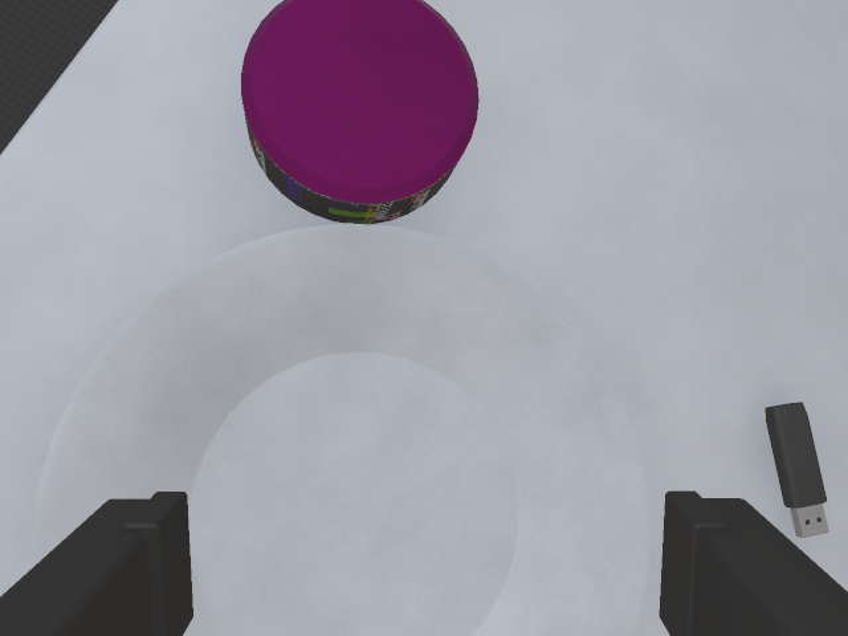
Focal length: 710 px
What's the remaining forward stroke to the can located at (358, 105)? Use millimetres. Approx. 130 millimetres.
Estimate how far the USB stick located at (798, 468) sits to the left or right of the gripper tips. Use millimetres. Right: 149 millimetres.
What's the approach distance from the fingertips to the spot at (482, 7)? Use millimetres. Approx. 191 millimetres.
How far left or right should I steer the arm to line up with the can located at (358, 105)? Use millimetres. Left: 24 millimetres.
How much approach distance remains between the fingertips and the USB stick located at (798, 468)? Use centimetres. Approx. 14.7 centimetres.
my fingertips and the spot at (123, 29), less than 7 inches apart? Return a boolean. False
